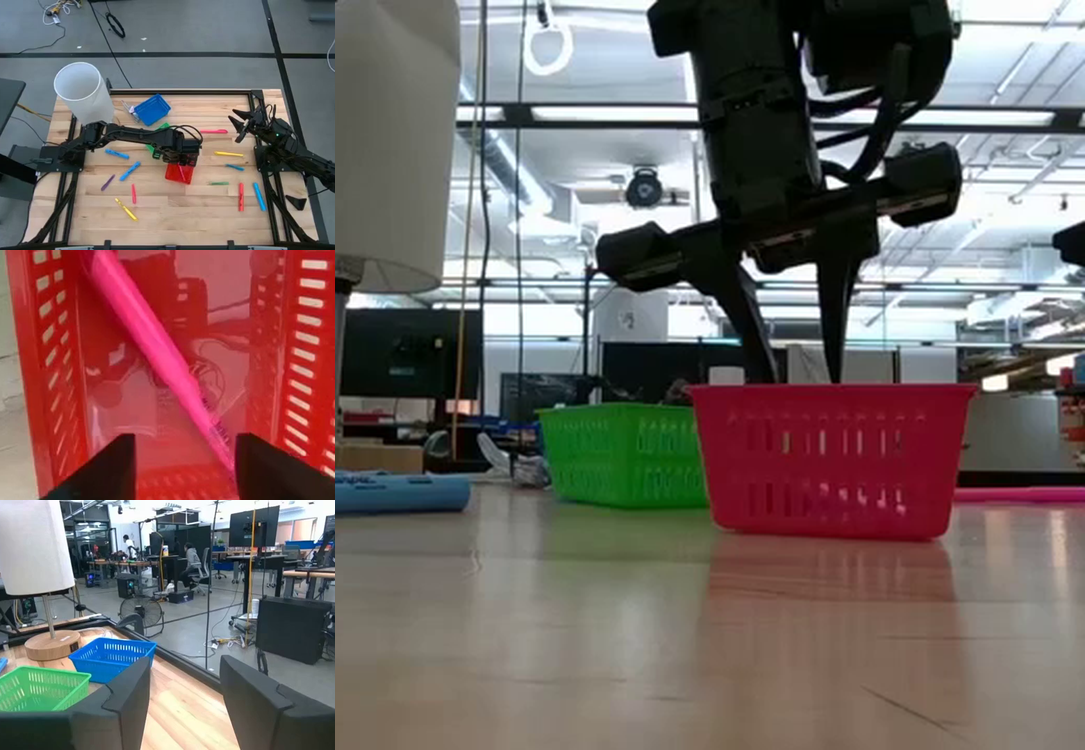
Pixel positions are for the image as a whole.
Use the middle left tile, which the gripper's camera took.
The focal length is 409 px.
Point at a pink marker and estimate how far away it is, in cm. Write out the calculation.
Location: (149, 330)
Edges: (146, 359), (172, 341)
Apparent size = √((172 − 146)² + (359 − 341)²) = 32 px
Real size ≈ 1.2 cm
Depth = focal length × real size / apparent size = 409 × 1.2 / 32 = 15.3 cm
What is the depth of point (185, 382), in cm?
15.7
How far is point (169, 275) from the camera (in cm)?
15.5
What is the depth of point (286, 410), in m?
0.178
